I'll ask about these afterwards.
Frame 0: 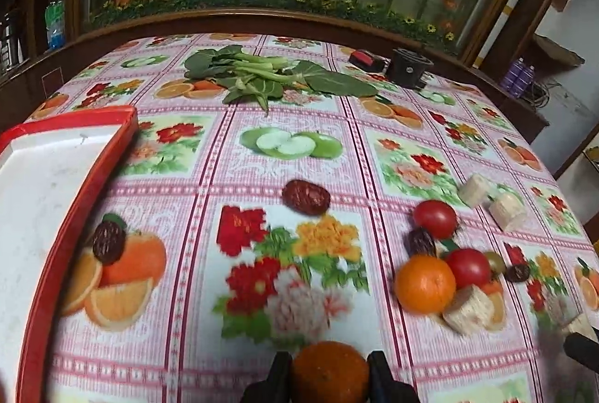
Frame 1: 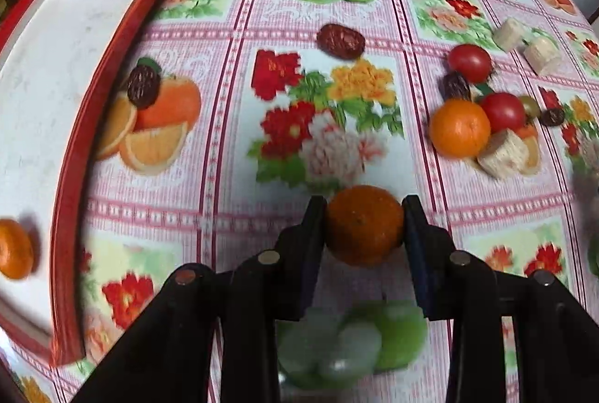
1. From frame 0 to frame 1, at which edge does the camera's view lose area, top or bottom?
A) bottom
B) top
B)
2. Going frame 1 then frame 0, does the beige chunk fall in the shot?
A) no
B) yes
B)
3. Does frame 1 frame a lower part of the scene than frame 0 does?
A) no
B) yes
B)
